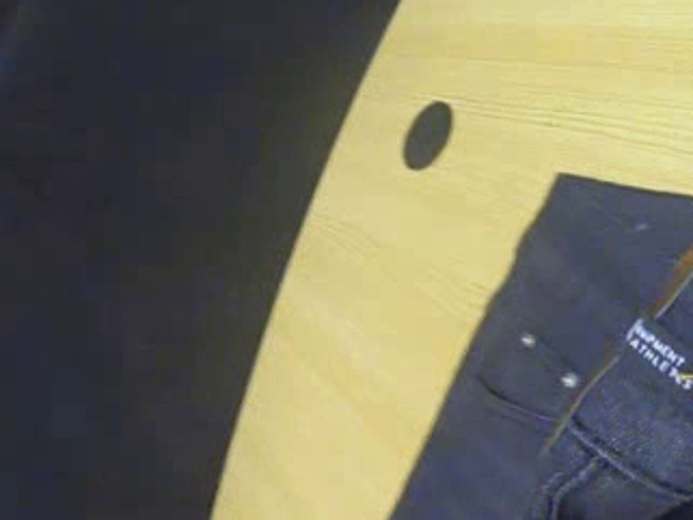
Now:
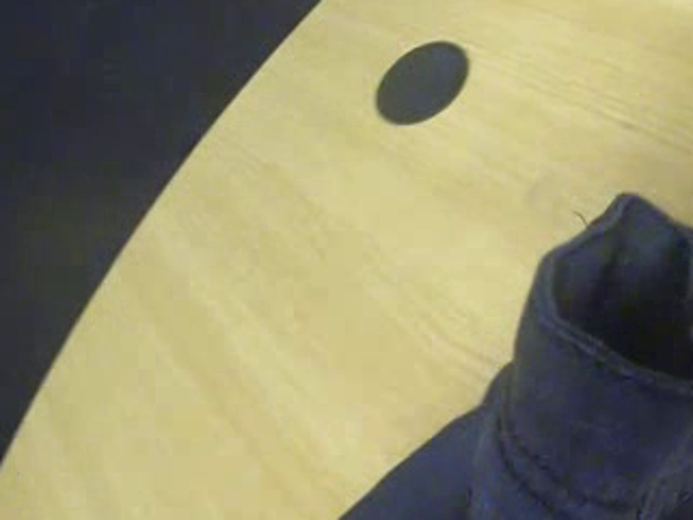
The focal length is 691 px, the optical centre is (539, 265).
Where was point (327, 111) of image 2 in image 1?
[374, 173]
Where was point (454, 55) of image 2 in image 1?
[444, 109]
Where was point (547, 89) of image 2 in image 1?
[502, 120]
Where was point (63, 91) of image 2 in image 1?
[190, 209]
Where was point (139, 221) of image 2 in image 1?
[278, 288]
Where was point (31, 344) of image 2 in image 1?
[220, 396]
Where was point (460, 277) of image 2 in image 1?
[472, 263]
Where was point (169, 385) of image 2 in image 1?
[318, 391]
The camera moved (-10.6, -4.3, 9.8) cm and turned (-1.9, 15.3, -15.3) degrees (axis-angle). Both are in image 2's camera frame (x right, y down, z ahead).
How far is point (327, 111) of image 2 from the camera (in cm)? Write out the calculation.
Same point in image 1: (374, 173)
Lens distortion: too large to triangulate
Depth by eye ≈ 35.8 cm
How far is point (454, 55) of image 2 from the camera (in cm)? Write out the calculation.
Same point in image 1: (444, 109)
Lens distortion: too large to triangulate
Depth by eye ≈ 33.8 cm
